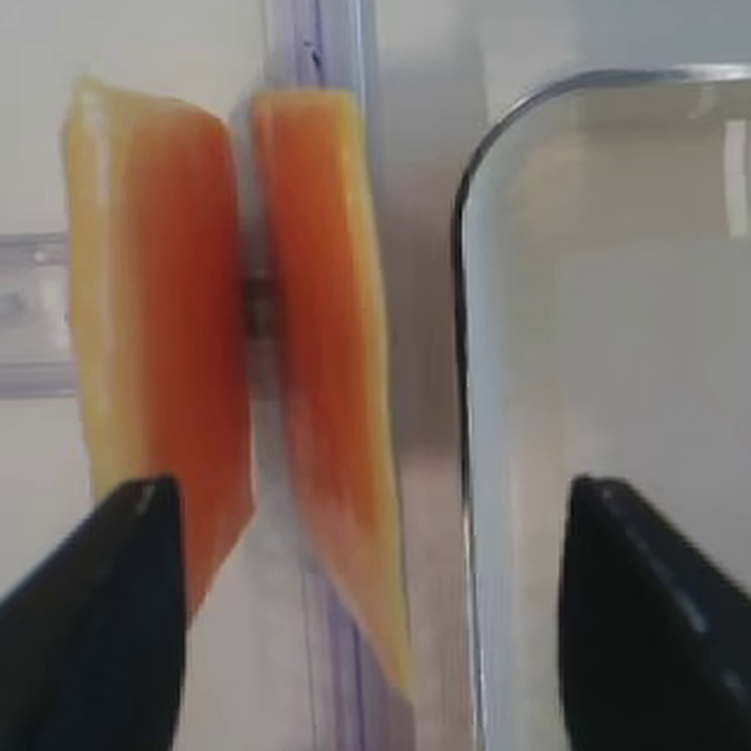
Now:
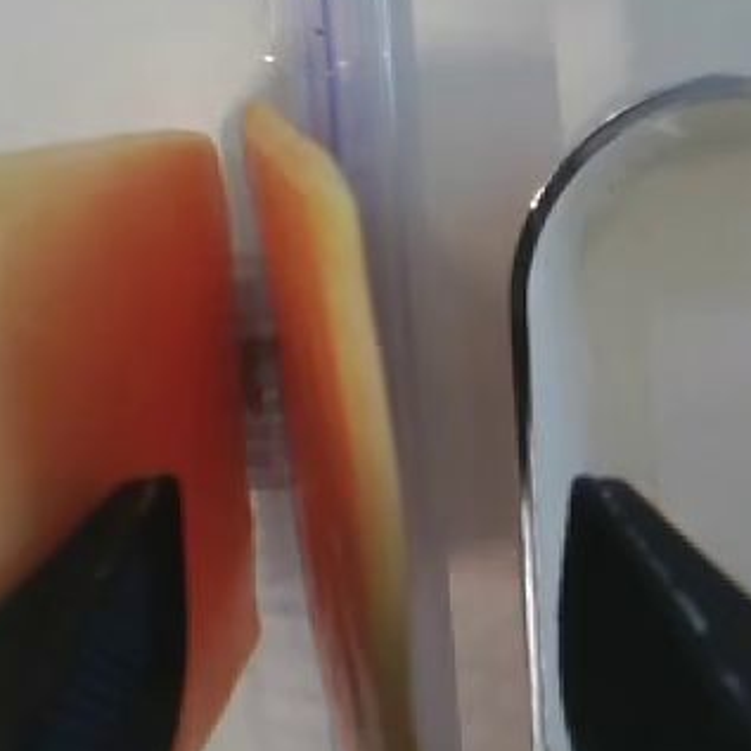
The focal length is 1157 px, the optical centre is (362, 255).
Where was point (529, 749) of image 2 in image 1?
[462, 614]
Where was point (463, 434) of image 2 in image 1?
[412, 357]
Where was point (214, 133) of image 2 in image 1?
[226, 121]
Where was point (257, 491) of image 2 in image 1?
[253, 401]
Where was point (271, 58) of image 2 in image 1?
[268, 65]
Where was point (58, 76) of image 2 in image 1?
[104, 76]
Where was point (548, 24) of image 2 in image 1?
[478, 42]
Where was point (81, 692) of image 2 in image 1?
on the gripper
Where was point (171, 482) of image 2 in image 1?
on the gripper
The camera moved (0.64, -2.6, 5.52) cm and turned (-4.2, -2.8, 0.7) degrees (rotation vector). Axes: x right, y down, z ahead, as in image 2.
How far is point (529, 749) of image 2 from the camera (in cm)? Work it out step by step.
Same point in image 1: (462, 614)
Lens distortion: small
With the camera's turn undone = (462, 614) rotated by (4.2, 2.8, -0.7) degrees = (521, 523)
Shift in y = 523 − 749 = -226 px
Pixels from centre = 523 − 255 = 268 px
Depth = (focal length × move down − pixels from centre × move ahead) / shift = (1157 × (-2.6) − 268 × 5.52) / (-226) = (-3008.2 − 1479.36) / (-226) = -4487.56 / (-226) = 19.9 cm
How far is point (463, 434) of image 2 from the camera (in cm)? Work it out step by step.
Same point in image 1: (412, 357)
Lens distortion: small
With the camera's turn undone = (412, 357) rotated by (4.2, 2.8, -0.7) degrees = (469, 271)
Shift in y = 271 − 434 = -163 px
Pixels from centre = 271 − 255 = 16 px
Depth = (focal length × move down − pixels from centre × move ahead) / shift = (1157 × (-2.6) − 16 × 5.52) / (-163) = (-3008.2 − 88.32) / (-163) = -3096.52 / (-163) = 19.0 cm
